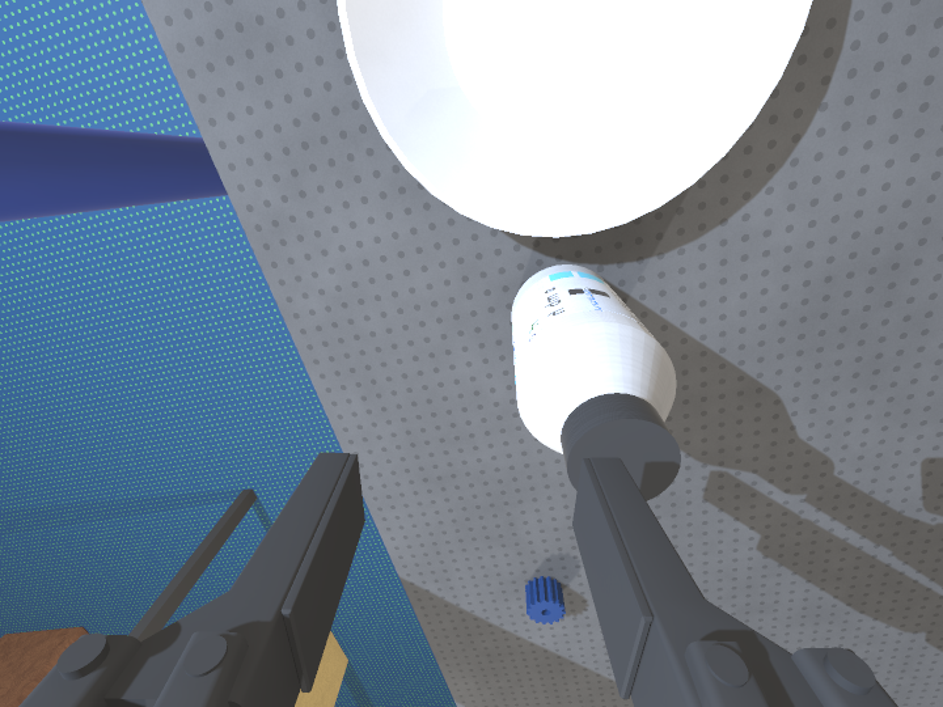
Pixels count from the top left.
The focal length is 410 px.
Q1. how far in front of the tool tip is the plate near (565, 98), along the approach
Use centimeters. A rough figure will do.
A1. I'd say 13 cm.

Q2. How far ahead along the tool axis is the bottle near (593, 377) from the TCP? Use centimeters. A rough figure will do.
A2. 4 cm ahead.

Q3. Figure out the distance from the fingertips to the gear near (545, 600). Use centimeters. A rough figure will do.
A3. Estimated at 25 cm.

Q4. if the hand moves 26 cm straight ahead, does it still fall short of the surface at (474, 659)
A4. No

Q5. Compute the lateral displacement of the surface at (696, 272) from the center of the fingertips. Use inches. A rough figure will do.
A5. 4 in to the right to line up with the surface at (696, 272).

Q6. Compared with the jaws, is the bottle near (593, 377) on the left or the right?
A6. Should be right.

